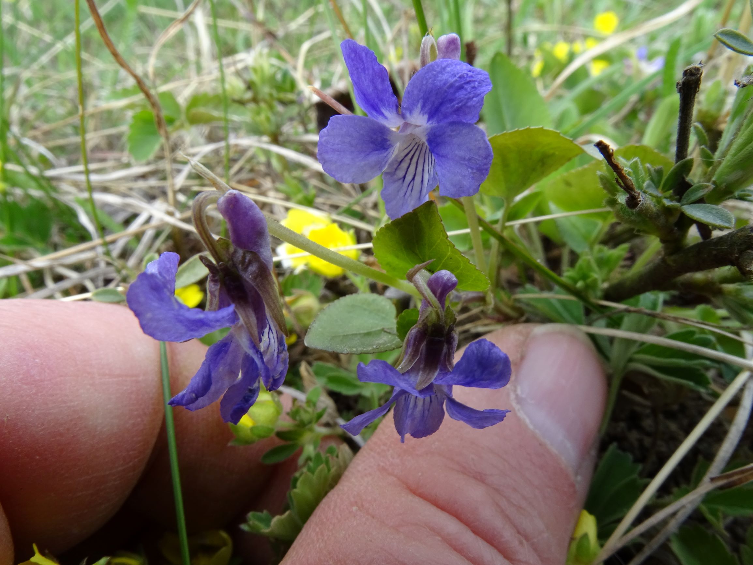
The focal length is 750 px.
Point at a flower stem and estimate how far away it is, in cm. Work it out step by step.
Location: (336, 257)
Edge pixels: (266, 225), (420, 296)
Size in the image = √((420 − 266)² + (296 − 225)²) = 170 px
Real size ≈ 1.7 cm
Depth = focal length × real size / size in the image = 750 × 1.7 / 170 = 7.5 cm
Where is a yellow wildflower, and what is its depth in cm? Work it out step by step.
Location: (318, 236)
Edge pixels: (282, 221), (356, 258)
Size in the image = √((356 − 282)² + (258 − 221)²) = 83 px
Real size ≈ 1.3 cm
Depth = focal length × real size / size in the image = 750 × 1.3 / 83 = 11.7 cm
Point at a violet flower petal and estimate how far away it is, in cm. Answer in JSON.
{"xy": [170, 308], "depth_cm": 6.3}
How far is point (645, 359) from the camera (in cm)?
9.4
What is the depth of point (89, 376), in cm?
9.1
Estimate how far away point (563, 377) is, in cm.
9.0
